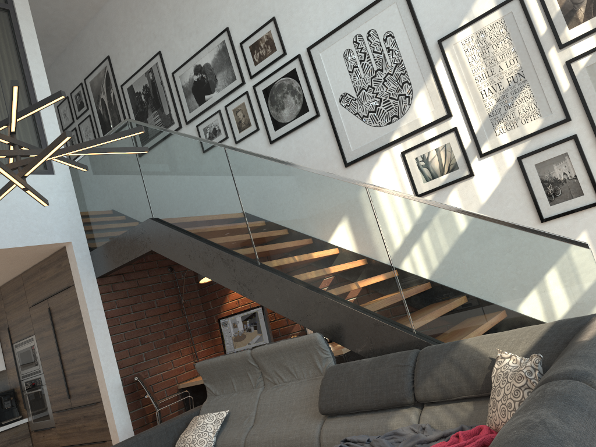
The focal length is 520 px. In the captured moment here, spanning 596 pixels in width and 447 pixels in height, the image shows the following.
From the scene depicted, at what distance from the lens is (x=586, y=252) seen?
98.2 inches

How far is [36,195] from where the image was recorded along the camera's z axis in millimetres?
2293

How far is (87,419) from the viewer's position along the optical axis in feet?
16.7

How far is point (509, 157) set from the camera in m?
3.79

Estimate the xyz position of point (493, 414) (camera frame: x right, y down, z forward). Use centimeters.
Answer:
(84, 82, 221)

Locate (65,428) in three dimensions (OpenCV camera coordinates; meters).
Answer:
(-2.41, 2.13, 5.35)

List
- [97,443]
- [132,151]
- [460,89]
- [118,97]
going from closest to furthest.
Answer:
[132,151], [460,89], [97,443], [118,97]

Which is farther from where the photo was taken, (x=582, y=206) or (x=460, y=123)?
(x=460, y=123)

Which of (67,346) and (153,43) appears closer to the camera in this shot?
(67,346)

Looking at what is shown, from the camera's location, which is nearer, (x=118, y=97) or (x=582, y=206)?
(x=582, y=206)

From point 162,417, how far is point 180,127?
3152 millimetres

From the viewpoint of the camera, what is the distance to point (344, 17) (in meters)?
4.55

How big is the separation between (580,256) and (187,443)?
2.72 meters

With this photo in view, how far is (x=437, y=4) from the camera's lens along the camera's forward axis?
4038mm

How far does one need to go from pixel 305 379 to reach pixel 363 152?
2.06 meters

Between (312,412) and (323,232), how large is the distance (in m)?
1.13

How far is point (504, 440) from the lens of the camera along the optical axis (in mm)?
1203

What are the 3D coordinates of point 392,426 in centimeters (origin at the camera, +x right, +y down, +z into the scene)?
(49, 105, 268)

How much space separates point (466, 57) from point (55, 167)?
396 centimetres

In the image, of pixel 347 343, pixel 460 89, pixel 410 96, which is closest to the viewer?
pixel 347 343

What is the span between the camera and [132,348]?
203 inches

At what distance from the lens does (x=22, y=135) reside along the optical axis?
506 cm

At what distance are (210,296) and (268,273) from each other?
235cm
